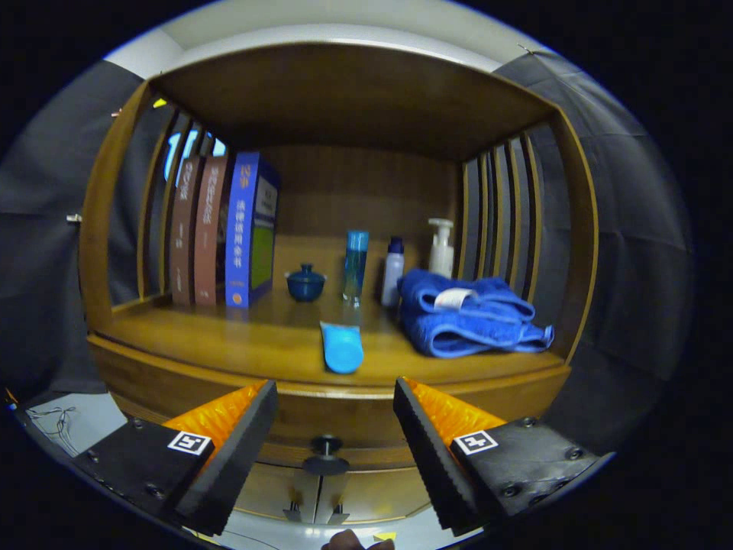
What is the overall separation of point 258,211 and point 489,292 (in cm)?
34.5

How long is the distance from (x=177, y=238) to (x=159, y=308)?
0.386 ft

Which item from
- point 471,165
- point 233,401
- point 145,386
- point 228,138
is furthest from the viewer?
point 471,165

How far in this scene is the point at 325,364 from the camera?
0.199 m

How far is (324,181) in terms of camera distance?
47.6cm

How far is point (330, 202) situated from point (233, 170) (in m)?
0.217

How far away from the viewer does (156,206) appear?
64.1 centimetres

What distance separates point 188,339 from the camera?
19.5cm

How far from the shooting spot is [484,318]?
234 millimetres

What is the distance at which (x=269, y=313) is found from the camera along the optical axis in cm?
31.9

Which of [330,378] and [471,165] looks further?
[471,165]

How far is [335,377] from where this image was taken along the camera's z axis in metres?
0.177

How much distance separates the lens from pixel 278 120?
1.099ft

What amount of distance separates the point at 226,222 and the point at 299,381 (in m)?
0.288

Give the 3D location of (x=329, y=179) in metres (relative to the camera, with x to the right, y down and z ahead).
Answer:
(-0.071, -0.225, 0.477)

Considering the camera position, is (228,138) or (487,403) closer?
(487,403)

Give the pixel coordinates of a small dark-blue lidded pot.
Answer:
(305, 283)

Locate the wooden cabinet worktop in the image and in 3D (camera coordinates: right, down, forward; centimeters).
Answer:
(270, 344), at (-9.3, 7.8, 22.5)

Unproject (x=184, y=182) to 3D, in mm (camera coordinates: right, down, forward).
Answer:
(-257, -161, 268)
